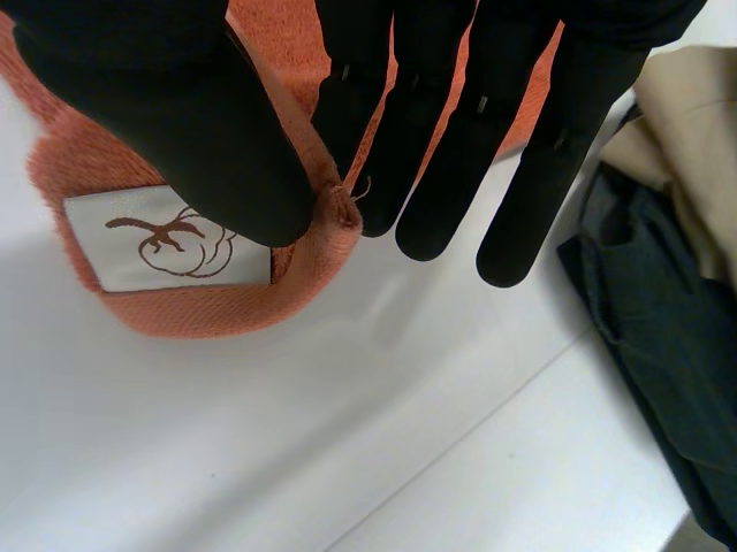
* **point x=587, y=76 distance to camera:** 111 mm.
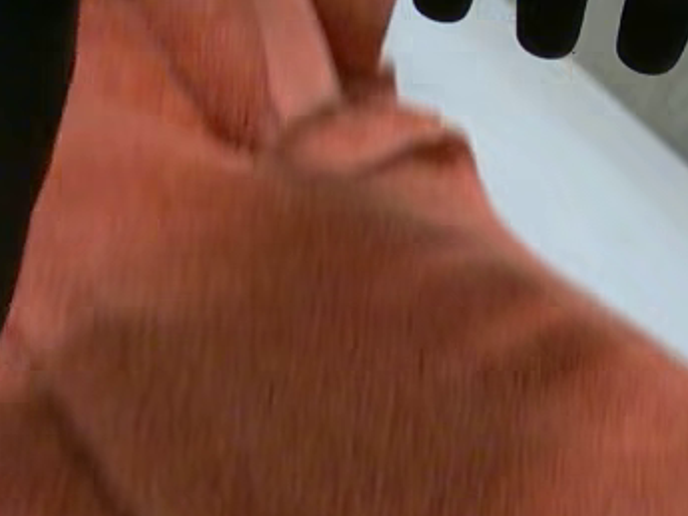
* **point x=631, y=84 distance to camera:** 668 mm.
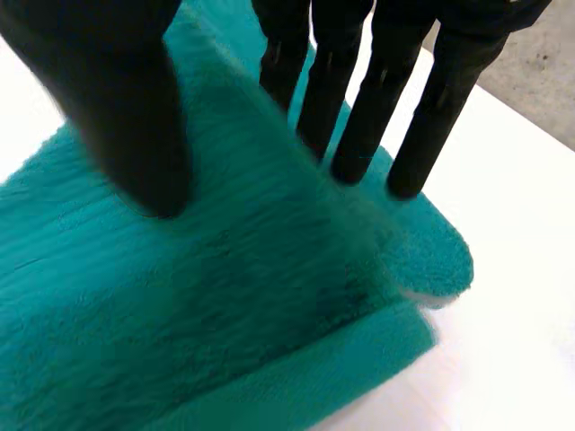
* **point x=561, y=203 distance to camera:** 364 mm.
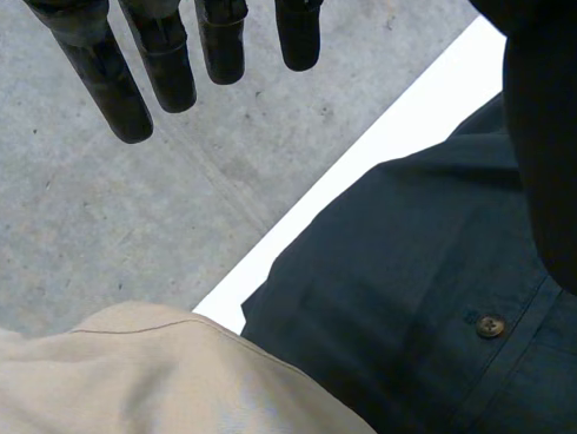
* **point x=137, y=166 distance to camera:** 662 mm.
